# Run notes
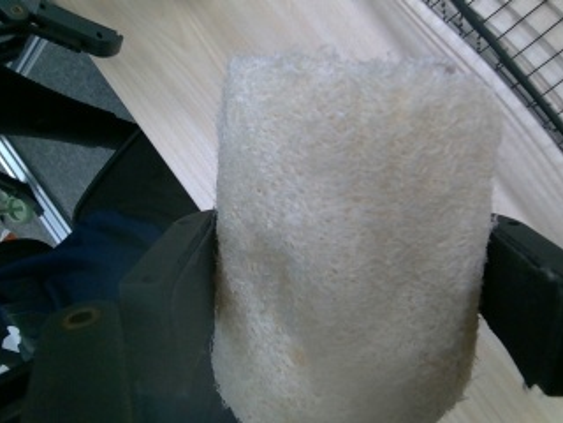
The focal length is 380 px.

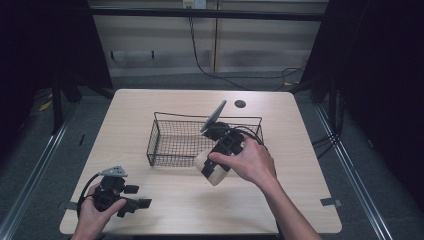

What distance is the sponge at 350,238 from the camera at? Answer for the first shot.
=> Approximately 7 centimetres.
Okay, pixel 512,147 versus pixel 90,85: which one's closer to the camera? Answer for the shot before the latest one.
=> Pixel 512,147.
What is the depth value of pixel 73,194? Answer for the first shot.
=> Approximately 130 centimetres.
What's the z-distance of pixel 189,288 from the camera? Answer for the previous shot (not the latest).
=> Approximately 8 centimetres.
